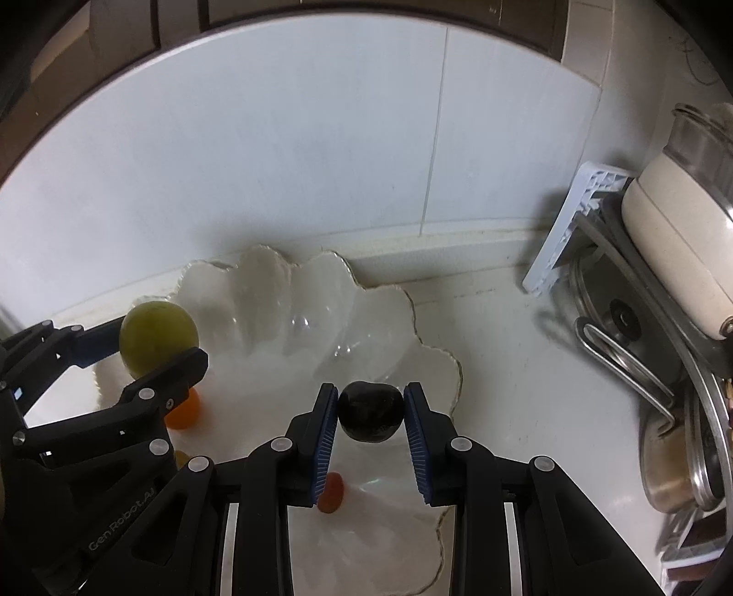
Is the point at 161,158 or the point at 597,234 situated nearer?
the point at 161,158

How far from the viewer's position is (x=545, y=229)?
0.970ft

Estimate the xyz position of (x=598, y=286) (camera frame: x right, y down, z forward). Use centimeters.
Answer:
(28.3, -3.6, 26.6)

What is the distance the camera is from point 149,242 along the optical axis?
188 mm

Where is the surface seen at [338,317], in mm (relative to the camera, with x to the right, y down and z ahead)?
(-25, 2, 218)

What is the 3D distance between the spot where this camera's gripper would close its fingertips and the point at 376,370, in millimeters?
74

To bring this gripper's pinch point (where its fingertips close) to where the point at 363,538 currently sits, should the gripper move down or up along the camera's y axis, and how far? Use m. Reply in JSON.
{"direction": "down", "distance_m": 0.107}

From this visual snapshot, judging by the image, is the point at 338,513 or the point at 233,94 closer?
the point at 233,94

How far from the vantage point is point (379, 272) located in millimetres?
276

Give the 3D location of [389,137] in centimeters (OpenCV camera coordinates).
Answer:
(1.4, -13.3, 18.1)

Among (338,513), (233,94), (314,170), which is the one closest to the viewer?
(233,94)

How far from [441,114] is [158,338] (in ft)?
0.78

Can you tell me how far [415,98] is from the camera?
15.7cm

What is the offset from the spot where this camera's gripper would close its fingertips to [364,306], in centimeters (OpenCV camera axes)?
(-0.6, -4.3, 7.9)

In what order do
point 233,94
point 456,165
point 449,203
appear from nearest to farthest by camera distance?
1. point 233,94
2. point 456,165
3. point 449,203

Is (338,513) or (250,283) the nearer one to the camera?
(338,513)

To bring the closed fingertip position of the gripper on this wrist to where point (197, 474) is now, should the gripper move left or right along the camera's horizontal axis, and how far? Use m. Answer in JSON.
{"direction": "left", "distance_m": 0.046}

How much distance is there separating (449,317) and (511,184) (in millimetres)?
151

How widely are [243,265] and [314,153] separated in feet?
0.36

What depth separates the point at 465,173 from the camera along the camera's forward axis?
0.722ft

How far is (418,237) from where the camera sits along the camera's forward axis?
26.6cm

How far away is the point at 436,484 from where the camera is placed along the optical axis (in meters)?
0.06

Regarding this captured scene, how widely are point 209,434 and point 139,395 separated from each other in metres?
0.14

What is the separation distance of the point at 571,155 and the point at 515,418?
0.28 metres

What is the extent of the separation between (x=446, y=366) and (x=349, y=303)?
0.288 ft

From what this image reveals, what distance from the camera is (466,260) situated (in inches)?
11.47

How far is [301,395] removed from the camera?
0.702 ft
